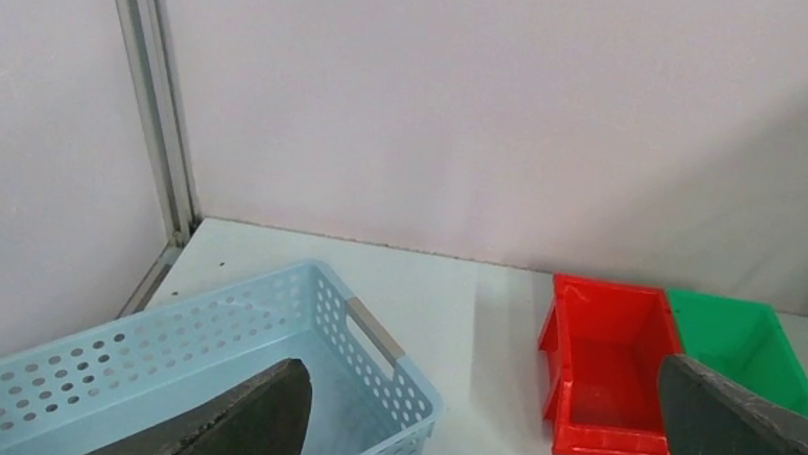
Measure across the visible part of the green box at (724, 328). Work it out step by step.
Real span ≈ 14.8 cm
Edge pixels: (668, 296), (804, 373)
Span in pixels = √((804 - 668)² + (373 - 296)²) = 156 px
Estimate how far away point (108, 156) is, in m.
0.573
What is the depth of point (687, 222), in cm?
70.9
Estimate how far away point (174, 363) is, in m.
0.527
